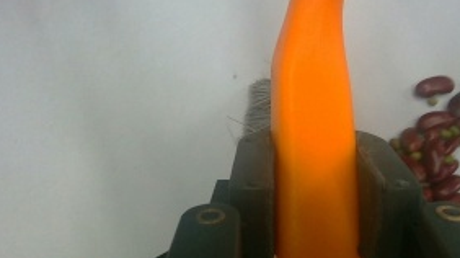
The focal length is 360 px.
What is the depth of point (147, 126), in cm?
16.8
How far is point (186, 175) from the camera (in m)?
0.161
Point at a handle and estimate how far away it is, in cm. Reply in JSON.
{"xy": [317, 92], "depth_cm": 8.0}
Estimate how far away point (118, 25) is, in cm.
18.0
